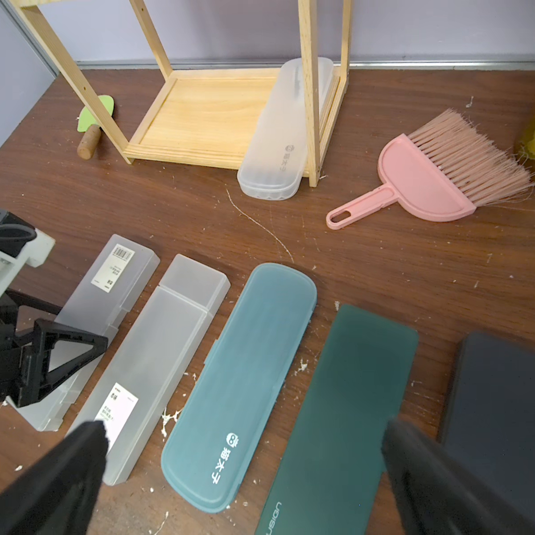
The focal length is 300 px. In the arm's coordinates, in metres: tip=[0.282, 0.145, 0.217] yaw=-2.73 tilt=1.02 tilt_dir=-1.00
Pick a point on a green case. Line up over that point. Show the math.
Green case: at (331, 467)
Where the gripper would land: (291, 453)
Error right in the image ≈ 0.030 m
Error up in the image ≈ -0.009 m
Image right, in the arm's axes = (cos(yaw), sin(yaw)) = (cos(-2.73), sin(-2.73)) = (-0.916, -0.400)
Image up, in the arm's axes = (-sin(yaw), cos(yaw)) = (0.400, -0.916)
Move = error right * image right + error up * image up = 0.030 * (-0.916, -0.400) + (-0.009) * (0.400, -0.916) = (-0.031, -0.004) m
Target = tip + move = (0.282, 0.145) + (-0.031, -0.004) = (0.251, 0.141) m
Length of the move = sqrt((-0.031)^2 + (-0.004)^2) = 0.031 m
Lined up before moving (within 0.02 m)? 0.031 >= 0.02, so no
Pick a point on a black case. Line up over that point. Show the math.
Black case: at (509, 405)
Where the gripper would land: (291, 453)
Error right in the image ≈ 0.163 m
Error up in the image ≈ 0.029 m
Image right, in the arm's axes = (cos(yaw), sin(yaw)) = (cos(-2.73), sin(-2.73)) = (-0.916, -0.400)
Image up, in the arm's axes = (-sin(yaw), cos(yaw)) = (0.400, -0.916)
Move = error right * image right + error up * image up = 0.163 * (-0.916, -0.400) + 0.029 * (0.400, -0.916) = (-0.138, -0.092) m
Target = tip + move = (0.282, 0.145) + (-0.138, -0.092) = (0.144, 0.053) m
Length of the move = sqrt((-0.138)^2 + (-0.092)^2) = 0.166 m
Lined up before moving (within 0.02 m)? 0.166 >= 0.02, so no
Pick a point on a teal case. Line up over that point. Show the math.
Teal case: at (211, 442)
Where the gripper would land: (291, 453)
Error right in the image ≈ -0.071 m
Error up in the image ≈ 0.008 m
Image right, in the arm's axes = (cos(yaw), sin(yaw)) = (cos(-2.73), sin(-2.73)) = (-0.916, -0.400)
Image up, in the arm's axes = (-sin(yaw), cos(yaw)) = (0.400, -0.916)
Move = error right * image right + error up * image up = -0.071 * (-0.916, -0.400) + 0.008 * (0.400, -0.916) = (0.068, 0.021) m
Target = tip + move = (0.282, 0.145) + (0.068, 0.021) = (0.350, 0.166) m
Length of the move = sqrt(0.068^2 + 0.021^2) = 0.071 m
Lined up before moving (within 0.02 m)? 0.071 >= 0.02, so no
